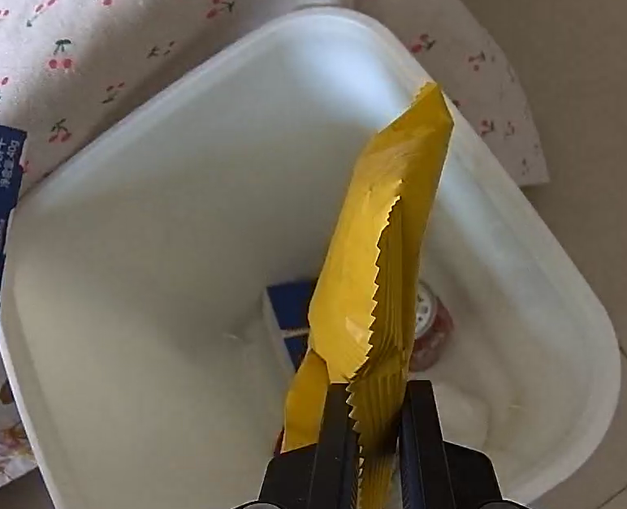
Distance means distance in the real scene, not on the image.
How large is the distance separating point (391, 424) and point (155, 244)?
0.695 feet

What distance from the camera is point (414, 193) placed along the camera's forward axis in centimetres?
10.4

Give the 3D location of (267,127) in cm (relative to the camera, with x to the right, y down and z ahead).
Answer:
(-2.3, -6.2, 26.1)

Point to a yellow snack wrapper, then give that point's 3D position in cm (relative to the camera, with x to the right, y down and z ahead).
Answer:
(387, 251), at (1.4, -0.1, 10.3)

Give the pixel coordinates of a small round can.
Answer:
(431, 332)

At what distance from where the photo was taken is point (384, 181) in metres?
0.105

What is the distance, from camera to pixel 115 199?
256mm

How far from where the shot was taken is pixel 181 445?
293 mm

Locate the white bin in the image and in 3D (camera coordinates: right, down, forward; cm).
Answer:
(549, 259), at (7.7, 0.2, 16.9)

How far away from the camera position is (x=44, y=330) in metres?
0.246

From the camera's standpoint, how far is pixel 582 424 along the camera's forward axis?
165 mm

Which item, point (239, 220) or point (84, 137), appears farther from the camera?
point (239, 220)

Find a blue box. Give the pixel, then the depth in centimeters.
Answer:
[289, 324], 37.1 centimeters

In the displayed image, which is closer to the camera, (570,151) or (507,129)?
(507,129)

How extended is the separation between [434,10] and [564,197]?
259 mm

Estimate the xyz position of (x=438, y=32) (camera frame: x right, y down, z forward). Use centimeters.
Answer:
(6.2, -11.3, 25.7)

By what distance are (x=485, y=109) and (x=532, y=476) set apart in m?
0.213

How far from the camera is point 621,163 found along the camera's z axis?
43.2cm

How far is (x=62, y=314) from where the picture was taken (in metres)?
0.263

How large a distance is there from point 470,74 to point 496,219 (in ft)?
0.456

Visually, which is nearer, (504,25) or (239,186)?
(239,186)
